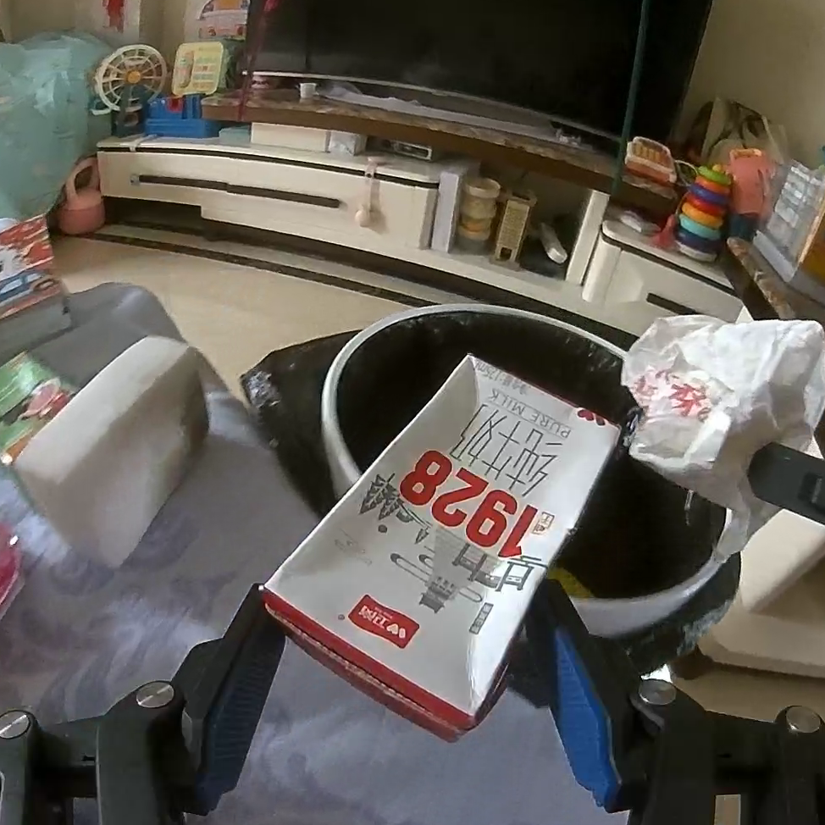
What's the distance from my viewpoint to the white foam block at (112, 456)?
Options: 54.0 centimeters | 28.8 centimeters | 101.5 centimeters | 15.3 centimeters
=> 15.3 centimeters
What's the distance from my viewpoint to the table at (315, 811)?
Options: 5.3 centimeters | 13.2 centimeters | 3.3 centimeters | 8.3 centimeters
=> 13.2 centimeters
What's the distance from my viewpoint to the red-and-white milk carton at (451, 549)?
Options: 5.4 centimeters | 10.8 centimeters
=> 10.8 centimeters
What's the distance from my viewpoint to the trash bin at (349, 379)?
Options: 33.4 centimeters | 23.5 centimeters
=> 23.5 centimeters
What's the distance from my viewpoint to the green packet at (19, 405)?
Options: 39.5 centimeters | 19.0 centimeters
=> 19.0 centimeters
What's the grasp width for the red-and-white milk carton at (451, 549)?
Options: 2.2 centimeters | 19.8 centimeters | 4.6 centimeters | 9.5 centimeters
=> 4.6 centimeters
